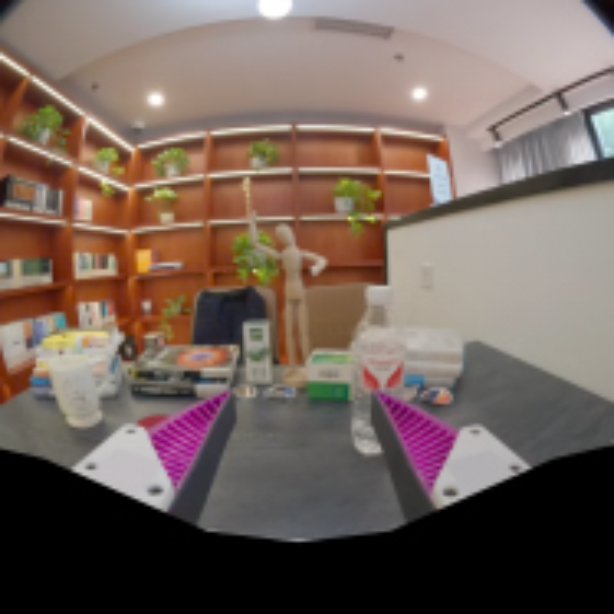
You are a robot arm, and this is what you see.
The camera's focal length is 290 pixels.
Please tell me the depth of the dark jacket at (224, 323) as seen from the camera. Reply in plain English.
Close to 1.14 meters.
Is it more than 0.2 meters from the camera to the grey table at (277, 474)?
yes
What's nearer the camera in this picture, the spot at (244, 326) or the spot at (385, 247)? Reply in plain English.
The spot at (244, 326) is nearer.
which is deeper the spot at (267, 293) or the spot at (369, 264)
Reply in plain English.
The more distant is the spot at (369, 264).
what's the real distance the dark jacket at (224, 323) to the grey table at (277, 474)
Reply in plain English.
Roughly 0.90 meters.
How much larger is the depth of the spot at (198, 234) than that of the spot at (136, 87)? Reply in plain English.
1.09 meters.
